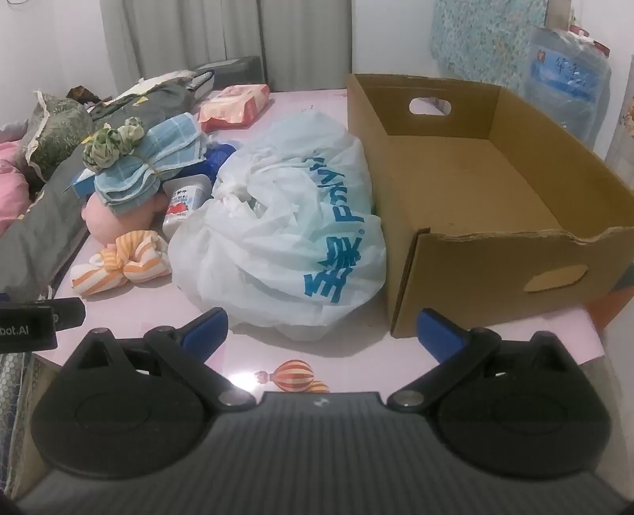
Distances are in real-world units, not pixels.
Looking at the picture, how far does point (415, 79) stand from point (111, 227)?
0.487m

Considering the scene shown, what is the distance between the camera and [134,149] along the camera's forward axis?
0.274m

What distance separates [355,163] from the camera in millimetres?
255

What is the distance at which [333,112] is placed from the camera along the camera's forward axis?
23.36 inches

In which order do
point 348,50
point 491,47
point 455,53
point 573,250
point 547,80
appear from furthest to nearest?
point 348,50 > point 455,53 > point 491,47 > point 547,80 > point 573,250

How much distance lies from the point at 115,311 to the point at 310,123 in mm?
282

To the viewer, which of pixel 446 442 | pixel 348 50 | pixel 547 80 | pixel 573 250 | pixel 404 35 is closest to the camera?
pixel 446 442

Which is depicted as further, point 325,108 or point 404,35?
point 404,35

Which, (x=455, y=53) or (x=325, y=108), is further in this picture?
(x=455, y=53)

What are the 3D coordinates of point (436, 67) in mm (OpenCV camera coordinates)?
(857, -1321, 1834)

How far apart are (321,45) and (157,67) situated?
5.064 feet

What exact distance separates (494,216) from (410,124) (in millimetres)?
235

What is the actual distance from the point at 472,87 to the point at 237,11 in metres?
2.333

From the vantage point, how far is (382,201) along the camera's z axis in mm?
218

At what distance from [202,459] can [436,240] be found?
14.6 cm

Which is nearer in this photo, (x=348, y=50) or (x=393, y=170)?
(x=393, y=170)

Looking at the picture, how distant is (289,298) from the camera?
191mm

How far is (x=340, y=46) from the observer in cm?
203.1

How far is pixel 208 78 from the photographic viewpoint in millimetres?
736

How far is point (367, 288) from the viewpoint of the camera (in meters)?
0.196

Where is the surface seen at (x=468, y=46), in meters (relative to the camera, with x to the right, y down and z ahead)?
(0.823, -1.104, 1.246)

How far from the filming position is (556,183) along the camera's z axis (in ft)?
1.032

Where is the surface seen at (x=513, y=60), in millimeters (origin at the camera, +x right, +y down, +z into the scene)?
(847, -806, 922)
